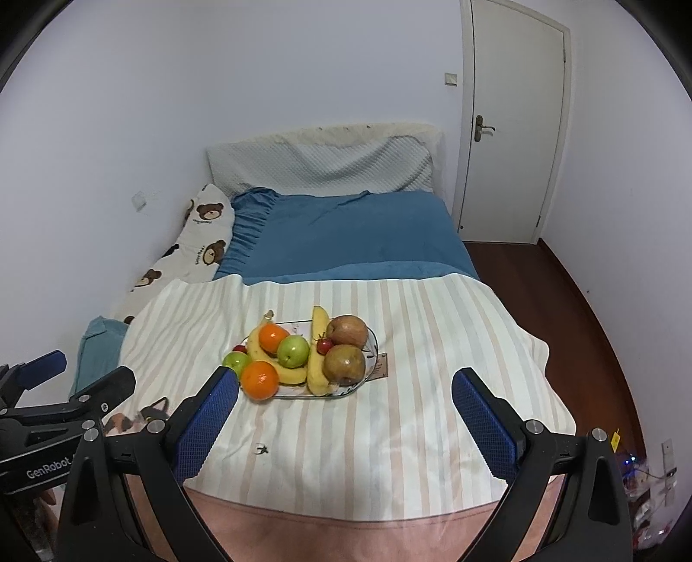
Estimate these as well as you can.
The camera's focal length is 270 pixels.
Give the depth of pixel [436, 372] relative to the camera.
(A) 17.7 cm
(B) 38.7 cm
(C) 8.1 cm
B
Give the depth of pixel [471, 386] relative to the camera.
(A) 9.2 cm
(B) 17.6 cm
A
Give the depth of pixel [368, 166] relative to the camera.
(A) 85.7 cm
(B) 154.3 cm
B
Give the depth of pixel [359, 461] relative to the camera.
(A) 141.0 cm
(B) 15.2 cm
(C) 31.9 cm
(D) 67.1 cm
C
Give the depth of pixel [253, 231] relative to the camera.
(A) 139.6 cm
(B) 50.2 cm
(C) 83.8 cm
A
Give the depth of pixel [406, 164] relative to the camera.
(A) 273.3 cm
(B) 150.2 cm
B
